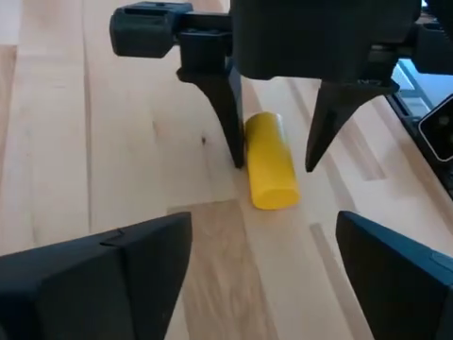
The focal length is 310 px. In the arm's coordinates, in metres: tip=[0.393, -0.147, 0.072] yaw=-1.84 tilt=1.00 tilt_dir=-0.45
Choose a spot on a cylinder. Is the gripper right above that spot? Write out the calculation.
Cylinder: at (270, 175)
Going straight down, the gripper lands at: (219, 286)
Offset right in the image ≈ 0.024 m
Offset up in the image ≈ 0.063 m
Image right, in the arm's axes = (cos(yaw), sin(yaw)) = (cos(-1.84), sin(-1.84)) = (-0.266, -0.964)
Image up, in the arm's axes = (-sin(yaw), cos(yaw)) = (0.964, -0.266)
Move = offset right · image right + offset up · image up = 0.024 · (-0.266, -0.964) + 0.063 · (0.964, -0.266) = (0.054, -0.040) m
Goal = tip + move = (0.393, -0.147) + (0.054, -0.040) = (0.447, -0.187) m
Length of the move = √(0.054² + (-0.040)²) = 0.067 m
Lined up (within 0.02 m)? 0.067 ≥ 0.02, so no
